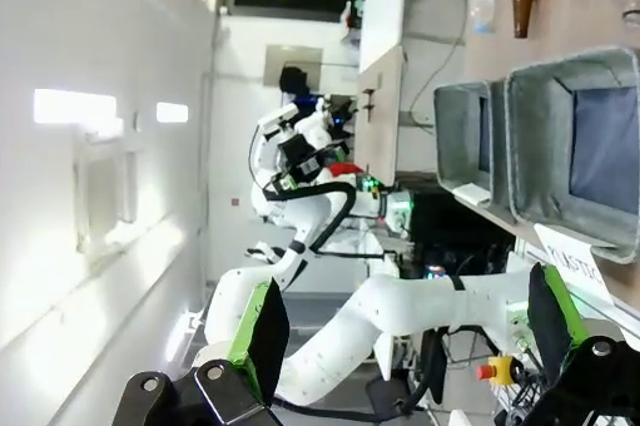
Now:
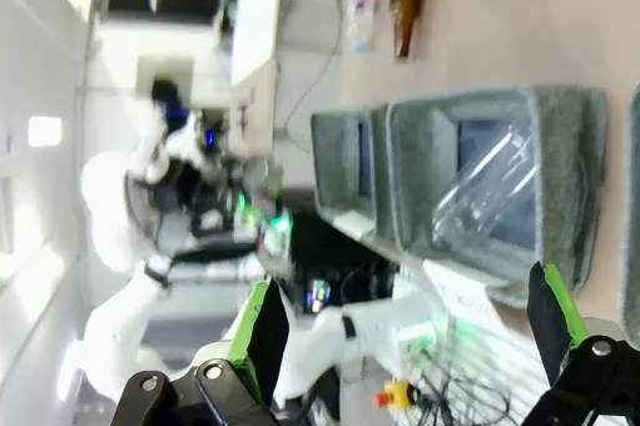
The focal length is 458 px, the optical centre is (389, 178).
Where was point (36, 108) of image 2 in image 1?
[163, 90]
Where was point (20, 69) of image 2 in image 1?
[147, 53]
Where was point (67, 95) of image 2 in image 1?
[194, 80]
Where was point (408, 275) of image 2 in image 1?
[522, 250]
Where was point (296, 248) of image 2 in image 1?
[415, 229]
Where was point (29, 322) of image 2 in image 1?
[144, 287]
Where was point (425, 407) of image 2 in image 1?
[526, 382]
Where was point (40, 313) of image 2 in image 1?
[155, 281]
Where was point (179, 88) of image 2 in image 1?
[308, 76]
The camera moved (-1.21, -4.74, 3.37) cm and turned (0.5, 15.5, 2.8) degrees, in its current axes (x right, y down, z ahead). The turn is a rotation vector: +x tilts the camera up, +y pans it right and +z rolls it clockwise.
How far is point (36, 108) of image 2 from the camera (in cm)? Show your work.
Match in image 1: (163, 90)
Lens distortion: too large to triangulate
Depth by eye ≈ 317.7 cm
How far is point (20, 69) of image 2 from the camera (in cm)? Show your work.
Match in image 1: (147, 53)
Lens distortion: too large to triangulate
Depth by eye ≈ 276.2 cm
